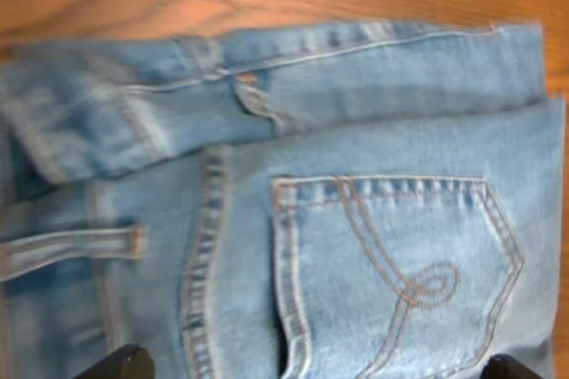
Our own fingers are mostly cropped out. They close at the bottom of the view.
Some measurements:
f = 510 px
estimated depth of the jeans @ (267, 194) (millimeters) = 222
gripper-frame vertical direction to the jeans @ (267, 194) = down
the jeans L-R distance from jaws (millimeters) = left 22
